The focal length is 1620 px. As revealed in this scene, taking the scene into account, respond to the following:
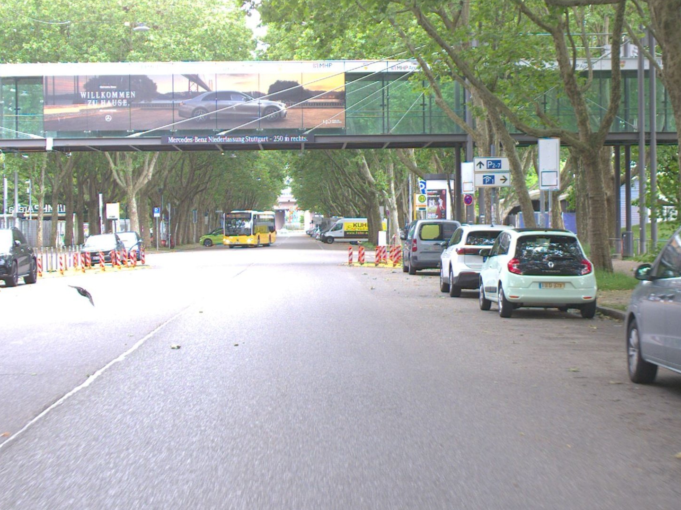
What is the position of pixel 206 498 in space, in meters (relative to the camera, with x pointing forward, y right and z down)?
(9.06, -0.75, 1.36)

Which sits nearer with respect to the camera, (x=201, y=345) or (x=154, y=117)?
(x=201, y=345)

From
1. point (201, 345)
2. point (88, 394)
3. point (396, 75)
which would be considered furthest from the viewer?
point (396, 75)

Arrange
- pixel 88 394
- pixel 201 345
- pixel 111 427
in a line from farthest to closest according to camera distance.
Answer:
pixel 201 345 > pixel 88 394 > pixel 111 427

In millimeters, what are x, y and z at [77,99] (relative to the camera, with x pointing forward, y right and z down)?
(64402, -10462, -6125)

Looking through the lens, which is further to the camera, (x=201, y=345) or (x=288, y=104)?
(x=288, y=104)

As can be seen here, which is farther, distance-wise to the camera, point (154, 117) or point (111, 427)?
point (154, 117)

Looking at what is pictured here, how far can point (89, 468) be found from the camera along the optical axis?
10216 mm

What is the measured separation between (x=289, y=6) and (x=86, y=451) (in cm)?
3043

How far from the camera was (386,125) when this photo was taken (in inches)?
2533

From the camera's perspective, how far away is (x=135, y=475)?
992 centimetres

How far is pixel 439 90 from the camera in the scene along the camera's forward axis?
5980cm

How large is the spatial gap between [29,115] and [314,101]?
11.4 metres

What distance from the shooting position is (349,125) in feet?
212

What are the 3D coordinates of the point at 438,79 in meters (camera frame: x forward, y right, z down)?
(59.74, 3.61, -6.45)

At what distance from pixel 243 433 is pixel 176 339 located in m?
9.91

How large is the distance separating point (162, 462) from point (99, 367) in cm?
709

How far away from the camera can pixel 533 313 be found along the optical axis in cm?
2948

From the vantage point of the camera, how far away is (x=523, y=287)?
90.6 feet

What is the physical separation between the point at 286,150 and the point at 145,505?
60.3 meters

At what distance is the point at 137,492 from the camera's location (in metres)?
9.30

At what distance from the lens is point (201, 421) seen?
1266 centimetres

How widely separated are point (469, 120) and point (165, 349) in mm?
38888
